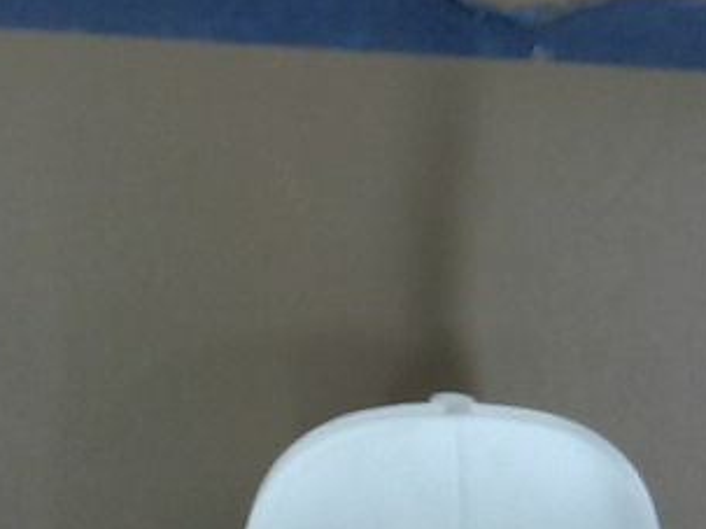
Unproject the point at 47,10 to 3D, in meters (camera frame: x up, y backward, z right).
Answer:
(0.033, -0.144, -0.040)

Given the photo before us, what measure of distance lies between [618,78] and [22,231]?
8.5cm

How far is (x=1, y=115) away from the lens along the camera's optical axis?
0.15m

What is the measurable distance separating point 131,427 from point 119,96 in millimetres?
47

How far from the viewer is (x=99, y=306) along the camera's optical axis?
0.503ft

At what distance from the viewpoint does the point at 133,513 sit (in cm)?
16.0

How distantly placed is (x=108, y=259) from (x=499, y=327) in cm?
5.7

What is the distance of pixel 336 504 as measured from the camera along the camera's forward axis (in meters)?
0.14

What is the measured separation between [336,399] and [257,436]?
0.043ft

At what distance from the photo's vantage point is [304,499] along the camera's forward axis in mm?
135

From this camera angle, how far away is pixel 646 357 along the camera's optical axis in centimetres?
16.0

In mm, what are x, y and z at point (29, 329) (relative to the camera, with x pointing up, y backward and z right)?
(-9, -153, -46)

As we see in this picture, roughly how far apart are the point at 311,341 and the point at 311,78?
0.122 ft

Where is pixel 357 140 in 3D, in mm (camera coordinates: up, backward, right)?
(17, -151, 1)

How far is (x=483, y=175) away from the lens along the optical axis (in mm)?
153

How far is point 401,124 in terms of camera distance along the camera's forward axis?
0.494 ft

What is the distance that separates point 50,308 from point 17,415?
17 mm

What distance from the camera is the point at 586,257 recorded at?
0.513 feet
